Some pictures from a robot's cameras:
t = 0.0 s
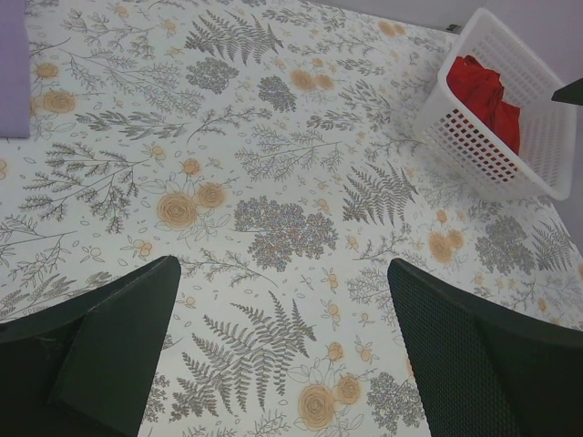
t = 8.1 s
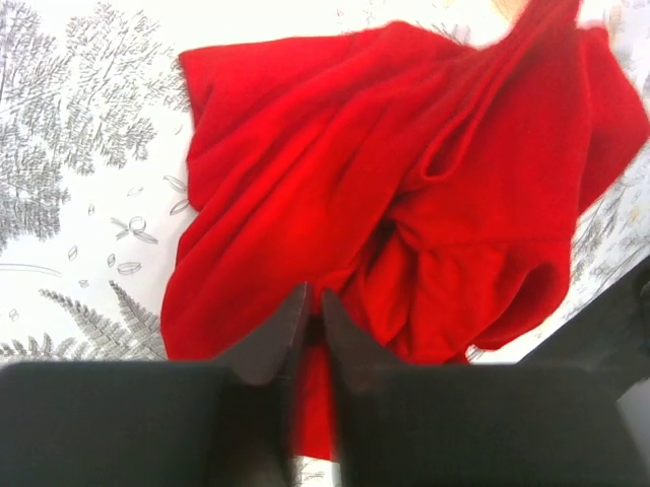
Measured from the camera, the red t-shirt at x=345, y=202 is 15.7cm away.
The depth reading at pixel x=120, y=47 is 15.7cm.
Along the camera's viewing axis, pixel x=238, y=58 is 16.2cm out.
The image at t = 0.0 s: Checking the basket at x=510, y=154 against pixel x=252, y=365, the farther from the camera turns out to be the basket at x=510, y=154.
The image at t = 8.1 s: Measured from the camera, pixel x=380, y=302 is 15.0cm away.
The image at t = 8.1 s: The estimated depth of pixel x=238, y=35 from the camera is 16.9cm.
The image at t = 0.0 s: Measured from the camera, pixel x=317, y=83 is 53.5cm away.
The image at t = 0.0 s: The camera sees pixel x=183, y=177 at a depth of 38.0cm.
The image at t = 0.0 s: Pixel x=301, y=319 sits 37.4cm from the camera.
